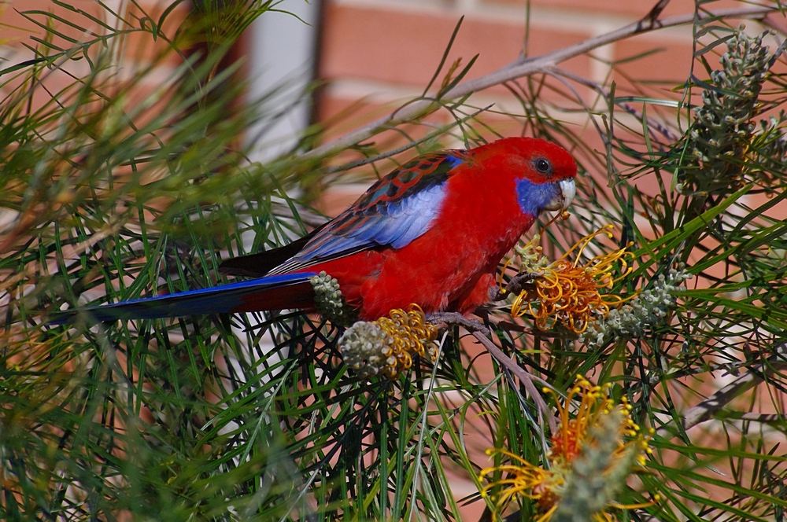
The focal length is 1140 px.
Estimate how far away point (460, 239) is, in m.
0.711
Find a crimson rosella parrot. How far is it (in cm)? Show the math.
Location: (398, 240)
Edge pixels: (60, 318), (575, 173)
Apparent size = √((575 - 60)² + (318 - 173)²) = 535 px
Physical size ≈ 33.5 cm
Distance from the camera = focal length · physical size / apparent size = 1140 · 33.5 / 535 = 71.4 cm
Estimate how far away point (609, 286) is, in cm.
56.1
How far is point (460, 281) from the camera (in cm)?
69.6
